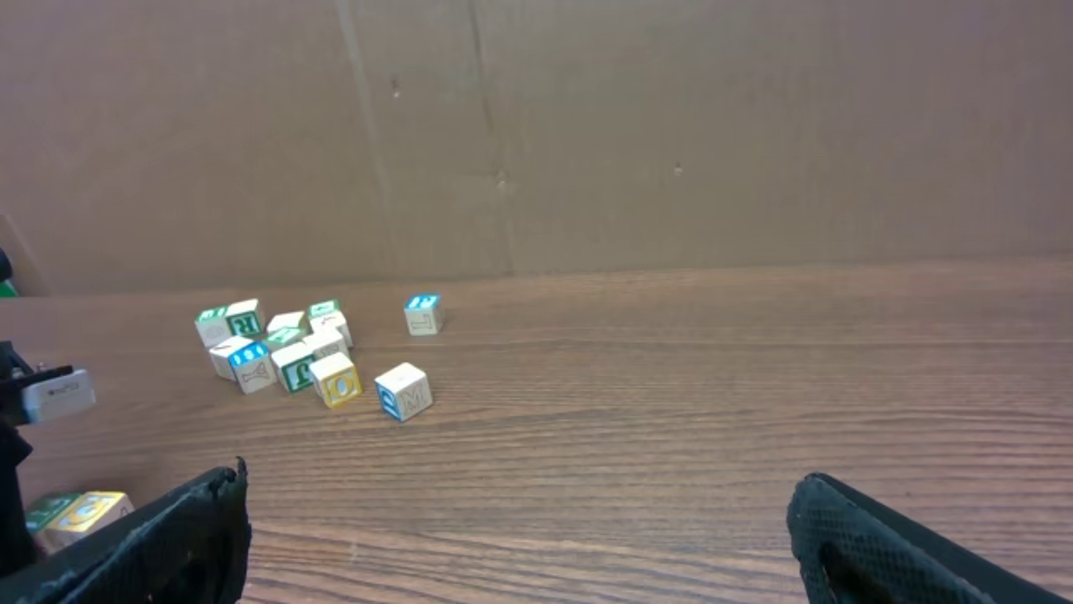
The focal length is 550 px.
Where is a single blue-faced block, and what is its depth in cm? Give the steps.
Position in the image: (404, 390)
Edges: (381, 403), (428, 380)
Size in the image = sqrt((428 - 381)^2 + (403 - 380)^2) = 52 px
Physical size: about 4.0 cm
Depth = focal length * physical size / size in the image = 550 * 4.0 / 52 = 42.3 cm
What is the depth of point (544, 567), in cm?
28.9
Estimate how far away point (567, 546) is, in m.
0.301
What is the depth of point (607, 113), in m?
0.557
